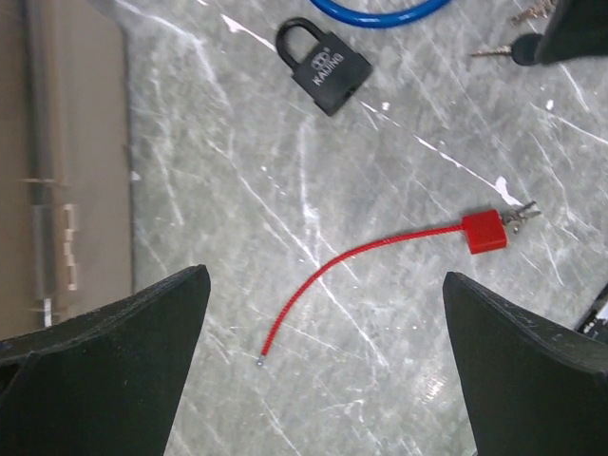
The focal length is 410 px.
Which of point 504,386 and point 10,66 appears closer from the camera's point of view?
point 504,386

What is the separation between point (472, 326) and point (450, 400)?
1.049ft

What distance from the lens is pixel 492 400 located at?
0.097 metres

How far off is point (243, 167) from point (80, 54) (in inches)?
6.21

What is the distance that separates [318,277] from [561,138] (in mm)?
254

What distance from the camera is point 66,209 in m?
0.326

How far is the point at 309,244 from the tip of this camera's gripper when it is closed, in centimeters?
25.0

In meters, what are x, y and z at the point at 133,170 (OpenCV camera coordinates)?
(-0.171, -0.058, 0.431)

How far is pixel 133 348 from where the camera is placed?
0.100 meters

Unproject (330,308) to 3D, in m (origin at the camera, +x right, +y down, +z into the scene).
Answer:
(0.027, 0.079, 0.401)

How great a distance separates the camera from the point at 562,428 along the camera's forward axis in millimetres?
65

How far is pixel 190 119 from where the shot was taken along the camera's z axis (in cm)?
41.2

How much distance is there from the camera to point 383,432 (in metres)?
0.403

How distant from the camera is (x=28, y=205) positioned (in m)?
0.321

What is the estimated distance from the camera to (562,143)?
339mm

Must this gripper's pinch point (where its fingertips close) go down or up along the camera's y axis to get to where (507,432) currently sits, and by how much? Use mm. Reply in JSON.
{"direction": "down", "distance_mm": 28}

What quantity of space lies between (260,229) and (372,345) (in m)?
0.158

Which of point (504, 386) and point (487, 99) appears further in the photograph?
point (487, 99)

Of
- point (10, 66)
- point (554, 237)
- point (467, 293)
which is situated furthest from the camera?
point (554, 237)

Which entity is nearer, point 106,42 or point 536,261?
point 536,261

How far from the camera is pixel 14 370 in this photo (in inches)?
2.61

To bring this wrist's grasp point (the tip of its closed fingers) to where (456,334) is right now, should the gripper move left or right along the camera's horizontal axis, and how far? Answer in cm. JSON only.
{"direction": "right", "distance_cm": 4.2}

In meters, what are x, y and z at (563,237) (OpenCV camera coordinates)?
(0.233, 0.008, 0.346)

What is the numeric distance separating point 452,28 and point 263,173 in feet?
0.706

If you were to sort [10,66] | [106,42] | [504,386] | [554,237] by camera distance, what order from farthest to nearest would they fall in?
[106,42], [554,237], [10,66], [504,386]

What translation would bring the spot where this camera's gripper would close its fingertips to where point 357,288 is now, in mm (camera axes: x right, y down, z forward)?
(44, 40, 244)

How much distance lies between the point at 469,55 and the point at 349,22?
11.1cm
